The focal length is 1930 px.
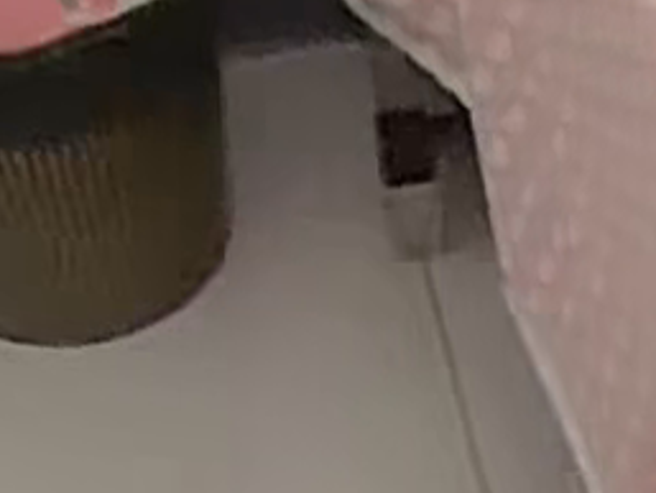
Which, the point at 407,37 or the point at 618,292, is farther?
the point at 407,37

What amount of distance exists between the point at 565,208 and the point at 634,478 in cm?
13.0

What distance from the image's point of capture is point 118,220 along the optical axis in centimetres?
119.8

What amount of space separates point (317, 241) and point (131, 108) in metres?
0.163

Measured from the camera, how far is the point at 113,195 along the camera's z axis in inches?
46.59

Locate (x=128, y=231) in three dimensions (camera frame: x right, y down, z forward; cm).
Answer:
(-12.4, -1.0, 120.3)

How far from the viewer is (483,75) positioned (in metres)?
1.041

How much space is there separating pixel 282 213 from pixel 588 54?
0.446 m

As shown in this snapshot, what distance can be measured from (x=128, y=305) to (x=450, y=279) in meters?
0.210

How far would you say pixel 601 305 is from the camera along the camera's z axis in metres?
0.887

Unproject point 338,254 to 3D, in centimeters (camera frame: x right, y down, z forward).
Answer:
(0.7, 0.5, 124.1)

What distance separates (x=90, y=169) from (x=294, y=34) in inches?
10.74

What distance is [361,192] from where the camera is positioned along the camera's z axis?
1231 mm

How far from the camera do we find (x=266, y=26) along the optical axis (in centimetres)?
136.6

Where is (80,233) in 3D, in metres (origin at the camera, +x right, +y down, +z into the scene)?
(-0.152, -0.008, 1.189)

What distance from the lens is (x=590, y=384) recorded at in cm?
92.2

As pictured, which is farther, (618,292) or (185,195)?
(185,195)

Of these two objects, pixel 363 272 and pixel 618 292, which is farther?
pixel 363 272

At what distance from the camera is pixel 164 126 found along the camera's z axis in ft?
3.793

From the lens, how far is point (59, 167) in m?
1.151

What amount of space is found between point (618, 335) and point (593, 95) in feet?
0.402
